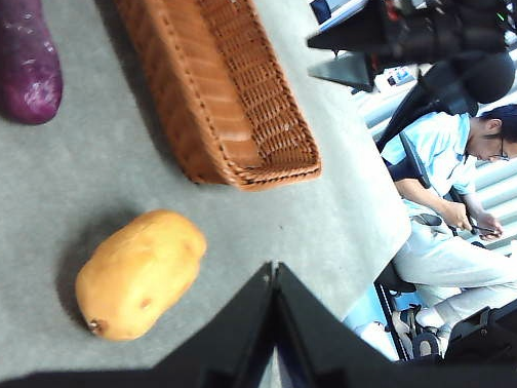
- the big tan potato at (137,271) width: 5.4cm
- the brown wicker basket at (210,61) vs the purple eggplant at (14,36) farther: the brown wicker basket
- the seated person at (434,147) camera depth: 179.8cm
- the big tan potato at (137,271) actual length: 8.4cm
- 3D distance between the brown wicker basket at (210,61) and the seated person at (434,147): 145.2cm
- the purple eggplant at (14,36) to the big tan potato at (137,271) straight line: 15.9cm
